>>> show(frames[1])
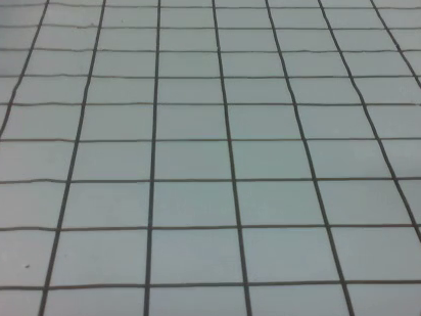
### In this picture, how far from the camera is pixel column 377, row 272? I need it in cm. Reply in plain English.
Roughly 30.0 cm.

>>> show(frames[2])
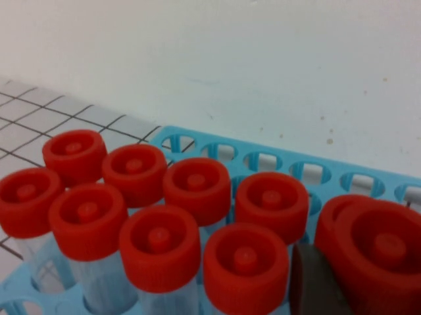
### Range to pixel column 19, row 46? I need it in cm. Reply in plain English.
It's 40.4 cm away.

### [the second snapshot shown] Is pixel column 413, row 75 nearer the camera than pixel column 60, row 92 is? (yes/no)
yes

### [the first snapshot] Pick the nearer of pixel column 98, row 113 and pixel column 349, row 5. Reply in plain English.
pixel column 98, row 113

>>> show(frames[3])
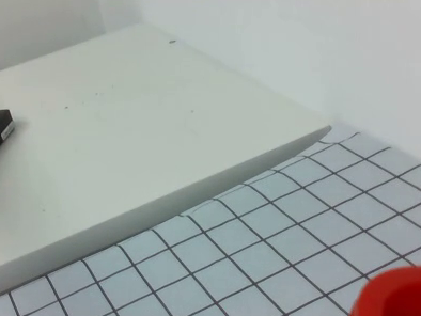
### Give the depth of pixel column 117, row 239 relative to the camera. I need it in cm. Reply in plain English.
Estimated at 67.7 cm.

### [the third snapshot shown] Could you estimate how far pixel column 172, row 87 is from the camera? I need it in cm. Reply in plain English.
Somewhere near 90.5 cm.

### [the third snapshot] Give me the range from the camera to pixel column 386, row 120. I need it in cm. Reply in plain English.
65.0 cm from the camera.

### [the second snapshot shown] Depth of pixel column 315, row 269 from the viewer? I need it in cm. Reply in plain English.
9.4 cm, roughly.

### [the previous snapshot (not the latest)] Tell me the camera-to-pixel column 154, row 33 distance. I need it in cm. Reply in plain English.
Roughly 29.6 cm from the viewpoint.

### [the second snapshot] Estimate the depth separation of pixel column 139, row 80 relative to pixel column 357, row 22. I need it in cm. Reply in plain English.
I'd say 11.1 cm.

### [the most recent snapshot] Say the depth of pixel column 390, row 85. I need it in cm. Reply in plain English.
The camera is 62.3 cm from pixel column 390, row 85.

